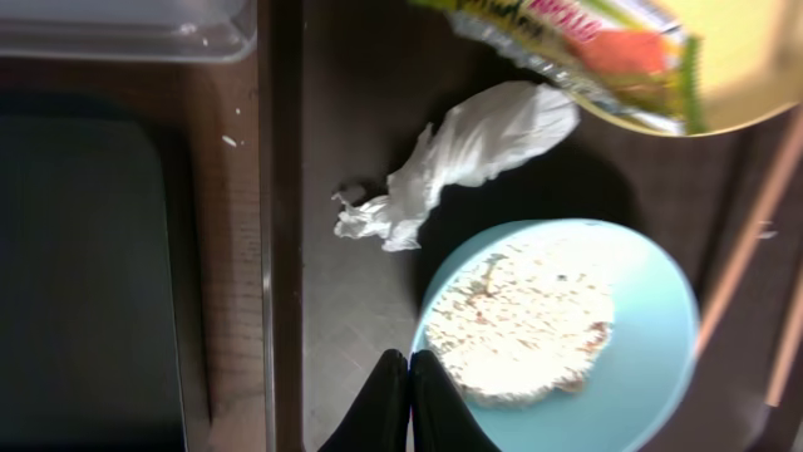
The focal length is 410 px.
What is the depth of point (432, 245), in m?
0.196
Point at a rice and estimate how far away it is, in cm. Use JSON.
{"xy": [520, 324], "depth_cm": 19.4}
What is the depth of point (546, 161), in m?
0.192
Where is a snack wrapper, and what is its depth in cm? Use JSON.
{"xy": [611, 48], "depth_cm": 16.2}
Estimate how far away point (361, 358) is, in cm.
20.7
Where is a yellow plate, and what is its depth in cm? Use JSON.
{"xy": [748, 30], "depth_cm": 18.1}
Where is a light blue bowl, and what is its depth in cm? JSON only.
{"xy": [604, 419], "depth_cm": 18.6}
